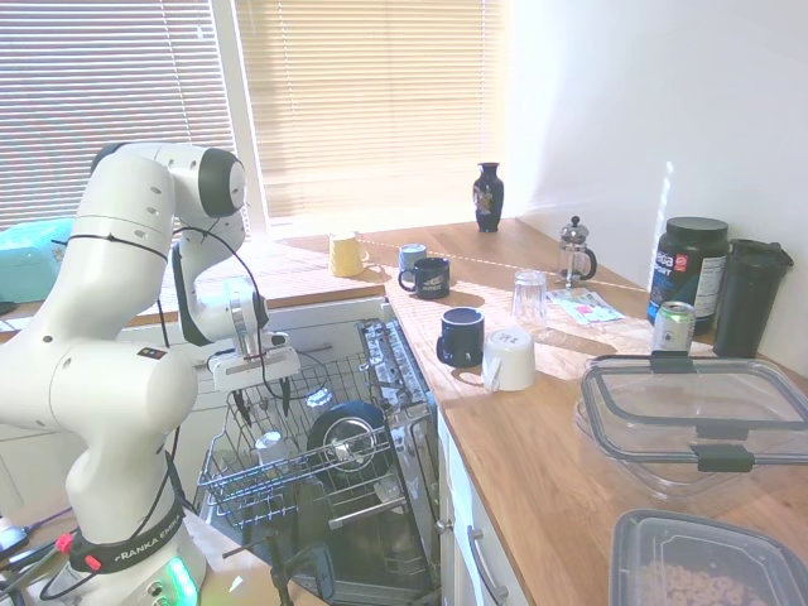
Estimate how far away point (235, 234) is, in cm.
89.0
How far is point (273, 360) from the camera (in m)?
1.182
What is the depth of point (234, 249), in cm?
90.9
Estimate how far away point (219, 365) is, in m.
1.133
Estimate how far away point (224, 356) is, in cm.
115.0
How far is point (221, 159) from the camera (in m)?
0.706
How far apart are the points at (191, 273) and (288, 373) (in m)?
0.369
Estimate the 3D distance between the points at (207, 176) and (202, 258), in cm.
24.3
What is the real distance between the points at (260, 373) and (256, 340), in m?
0.085
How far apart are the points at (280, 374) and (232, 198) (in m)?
0.561
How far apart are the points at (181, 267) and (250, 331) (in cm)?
21.1
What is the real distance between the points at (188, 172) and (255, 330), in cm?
44.2
